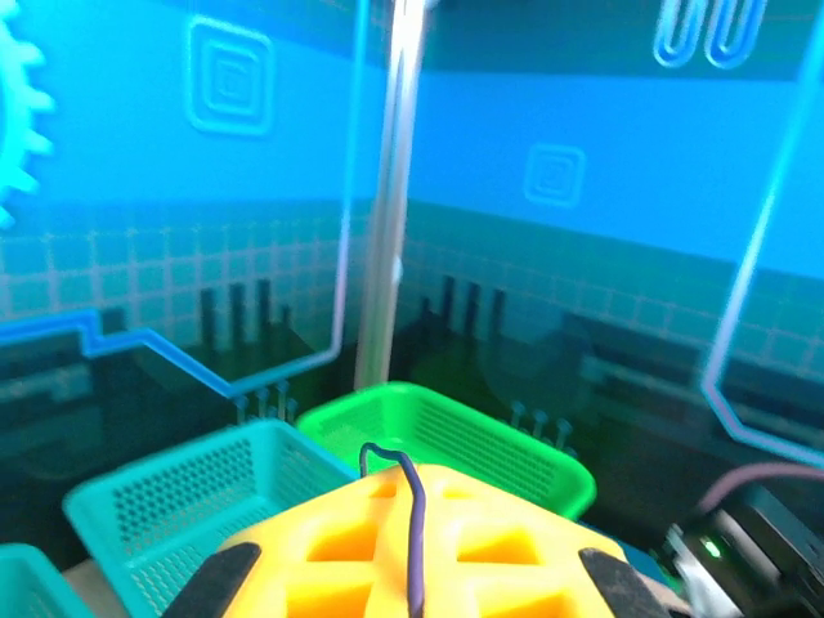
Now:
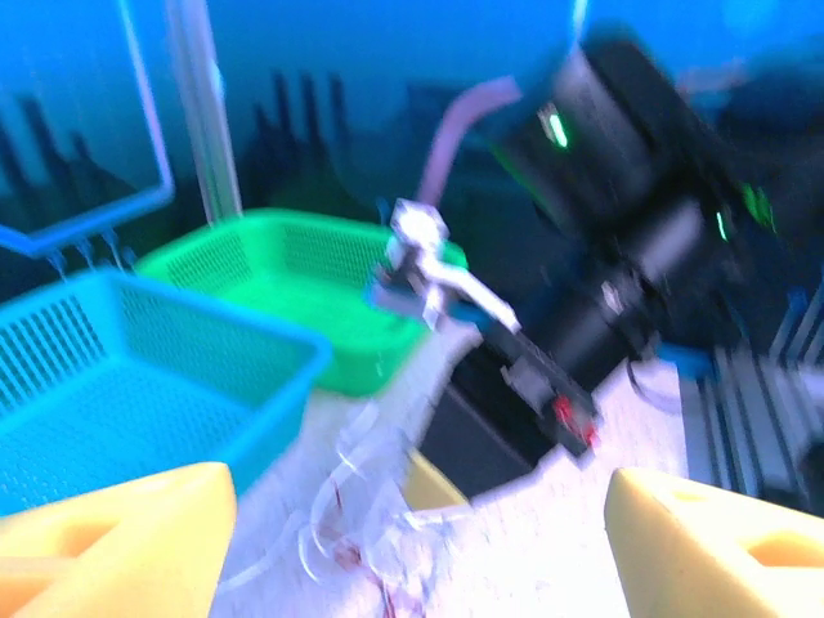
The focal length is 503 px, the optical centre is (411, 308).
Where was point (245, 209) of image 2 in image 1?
[391, 378]
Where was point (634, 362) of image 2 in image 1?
moved
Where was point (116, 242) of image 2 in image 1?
[286, 390]
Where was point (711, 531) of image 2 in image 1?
on the gripper
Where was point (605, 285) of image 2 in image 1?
out of view
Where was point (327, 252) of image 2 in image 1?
[457, 435]
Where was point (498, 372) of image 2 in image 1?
out of view
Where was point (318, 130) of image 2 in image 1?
[473, 329]
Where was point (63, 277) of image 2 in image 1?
[242, 419]
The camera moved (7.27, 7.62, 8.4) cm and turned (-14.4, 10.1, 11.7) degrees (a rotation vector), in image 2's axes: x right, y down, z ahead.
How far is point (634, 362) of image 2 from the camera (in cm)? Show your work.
Match in image 1: it moved, so can't triangulate
Depth by eye ≈ 22.6 cm
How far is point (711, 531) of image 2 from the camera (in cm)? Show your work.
Match in image 1: it moves with the camera, so can't triangulate
Depth by eye ≈ 6.7 cm
